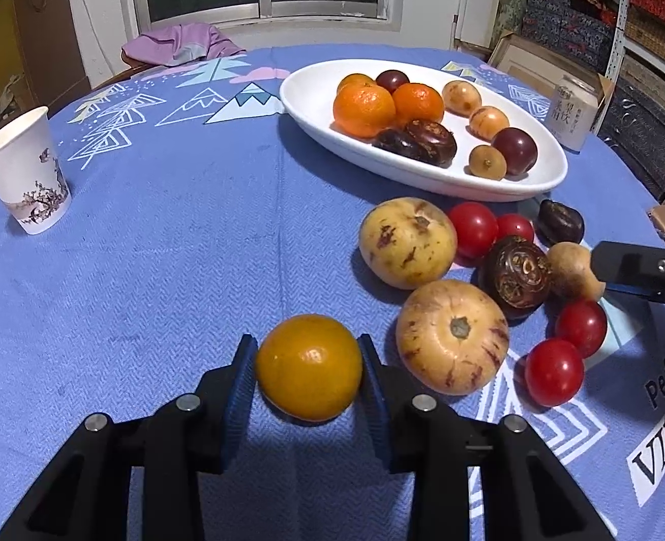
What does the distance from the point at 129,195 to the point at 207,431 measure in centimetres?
18.8

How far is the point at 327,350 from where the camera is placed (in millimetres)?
94

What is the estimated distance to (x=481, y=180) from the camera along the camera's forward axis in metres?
0.15

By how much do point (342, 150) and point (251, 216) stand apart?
0.07m

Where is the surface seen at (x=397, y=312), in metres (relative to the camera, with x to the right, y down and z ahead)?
(0.030, 0.019, 0.141)

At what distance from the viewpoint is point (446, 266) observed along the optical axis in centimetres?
13.0

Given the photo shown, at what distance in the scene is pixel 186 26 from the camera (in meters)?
0.69

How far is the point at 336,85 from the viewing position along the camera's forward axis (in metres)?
0.28

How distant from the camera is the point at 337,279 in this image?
0.15 meters

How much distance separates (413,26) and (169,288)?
1.51m

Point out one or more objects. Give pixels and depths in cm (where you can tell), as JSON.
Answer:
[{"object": "purple cloth", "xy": [180, 44], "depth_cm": 71.2}, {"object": "paper cup", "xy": [27, 171]}, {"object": "white oval plate", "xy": [309, 100], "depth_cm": 24.5}, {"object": "yellow-orange tomato", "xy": [309, 367], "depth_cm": 9.1}]

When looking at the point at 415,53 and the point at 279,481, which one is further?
the point at 415,53

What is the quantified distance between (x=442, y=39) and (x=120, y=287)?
161.3 centimetres

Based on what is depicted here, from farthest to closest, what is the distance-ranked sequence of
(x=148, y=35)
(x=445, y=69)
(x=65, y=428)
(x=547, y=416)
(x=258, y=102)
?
(x=148, y=35) > (x=445, y=69) > (x=258, y=102) > (x=547, y=416) > (x=65, y=428)

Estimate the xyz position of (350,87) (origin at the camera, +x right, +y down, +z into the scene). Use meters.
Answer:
(0.015, -0.131, 0.198)

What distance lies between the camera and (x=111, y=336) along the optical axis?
4.68 inches

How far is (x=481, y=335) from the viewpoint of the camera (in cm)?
10.1

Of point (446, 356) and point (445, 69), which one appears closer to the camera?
point (446, 356)
